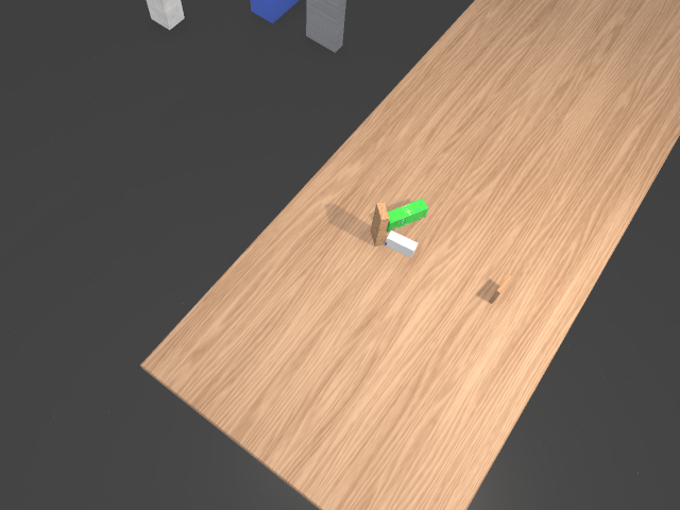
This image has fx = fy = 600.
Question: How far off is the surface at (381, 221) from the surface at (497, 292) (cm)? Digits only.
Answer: 23.5

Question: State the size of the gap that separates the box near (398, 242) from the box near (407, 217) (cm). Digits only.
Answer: 1.1

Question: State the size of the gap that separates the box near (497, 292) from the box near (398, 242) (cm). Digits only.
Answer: 15.9

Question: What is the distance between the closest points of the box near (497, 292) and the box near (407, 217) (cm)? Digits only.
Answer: 19.1

